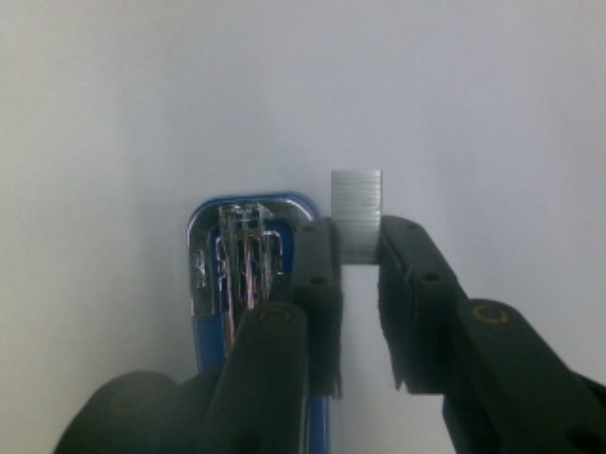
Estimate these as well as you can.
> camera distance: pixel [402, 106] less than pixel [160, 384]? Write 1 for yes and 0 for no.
0
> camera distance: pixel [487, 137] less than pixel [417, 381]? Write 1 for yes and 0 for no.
0
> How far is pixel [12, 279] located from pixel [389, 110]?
0.183 m
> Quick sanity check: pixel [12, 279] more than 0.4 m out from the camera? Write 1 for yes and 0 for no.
0
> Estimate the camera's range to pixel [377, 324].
0.179 m
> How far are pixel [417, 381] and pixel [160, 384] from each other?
0.045 m
